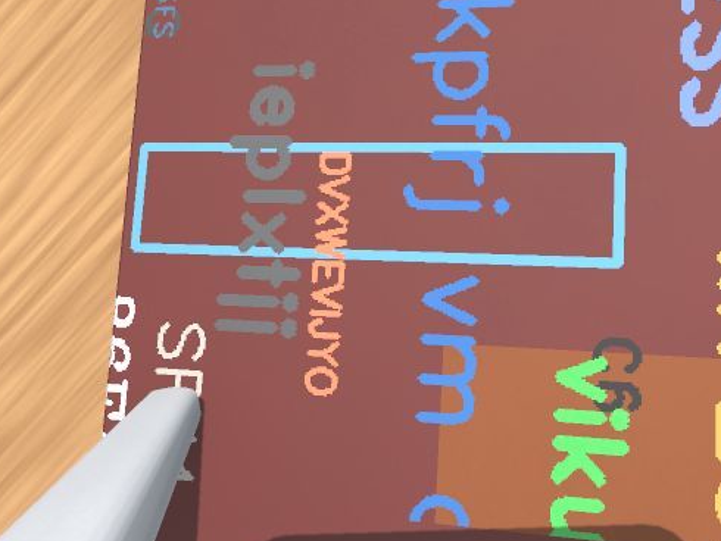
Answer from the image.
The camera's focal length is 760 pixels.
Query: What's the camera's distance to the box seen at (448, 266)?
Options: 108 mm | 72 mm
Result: 108 mm
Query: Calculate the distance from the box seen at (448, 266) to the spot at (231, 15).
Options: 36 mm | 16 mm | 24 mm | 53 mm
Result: 53 mm
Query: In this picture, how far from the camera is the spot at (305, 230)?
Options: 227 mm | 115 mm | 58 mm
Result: 115 mm
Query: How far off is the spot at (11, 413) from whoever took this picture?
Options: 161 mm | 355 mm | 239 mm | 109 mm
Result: 161 mm
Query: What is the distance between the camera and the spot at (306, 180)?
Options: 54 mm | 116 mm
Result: 116 mm
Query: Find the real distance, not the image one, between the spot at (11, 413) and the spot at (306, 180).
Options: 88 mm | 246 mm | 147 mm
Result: 88 mm
